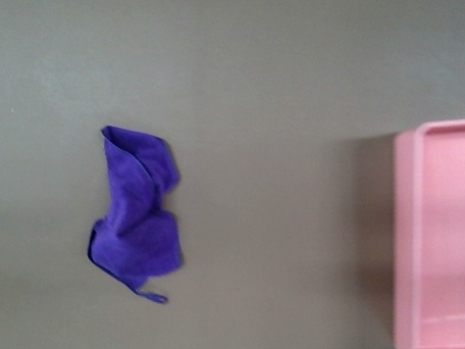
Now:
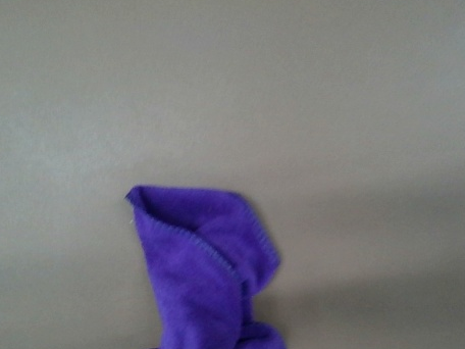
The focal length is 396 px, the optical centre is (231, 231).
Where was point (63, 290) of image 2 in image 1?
[59, 177]
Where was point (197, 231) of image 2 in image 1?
[135, 155]
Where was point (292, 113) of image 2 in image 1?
[195, 100]
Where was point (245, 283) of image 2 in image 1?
[157, 186]
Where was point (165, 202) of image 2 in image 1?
[121, 136]
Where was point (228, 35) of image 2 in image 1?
[167, 51]
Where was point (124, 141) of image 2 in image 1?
[104, 99]
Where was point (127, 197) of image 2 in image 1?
[101, 131]
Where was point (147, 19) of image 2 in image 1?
[124, 34]
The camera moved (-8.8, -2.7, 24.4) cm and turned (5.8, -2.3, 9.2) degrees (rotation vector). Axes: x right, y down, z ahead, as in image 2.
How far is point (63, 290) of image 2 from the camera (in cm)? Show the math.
Match in image 1: (59, 177)
Lens distortion: small
Without the rotation = (59, 177) rotated by (-5.8, 2.3, -9.2) degrees = (75, 244)
Shift in y = 244 - 290 = -46 px
Pixels from centre = 244 - 231 = 13 px
Depth = (focal length · move down - pixels from centre · move ahead) / shift = (396 · (-2.7) - 13 · 24.4) / (-46) = (-1069.2 - 317.2) / (-46) = -1386.4 / (-46) = 30.1 cm
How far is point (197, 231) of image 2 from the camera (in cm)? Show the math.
Match in image 1: (135, 155)
Lens distortion: small
Without the rotation = (135, 155) rotated by (-5.8, 2.3, -9.2) degrees = (145, 211)
Shift in x = 145 - 197 = -52 px
Pixels from centre = 145 - 231 = -86 px
Depth = (focal length · move right - pixels from centre · move ahead) / shift = (396 · (-8.8) - (-86) · 24.4) / (-52) = (-3484.8 - (-2098.4)) / (-52) = -1386.4 / (-52) = 26.7 cm
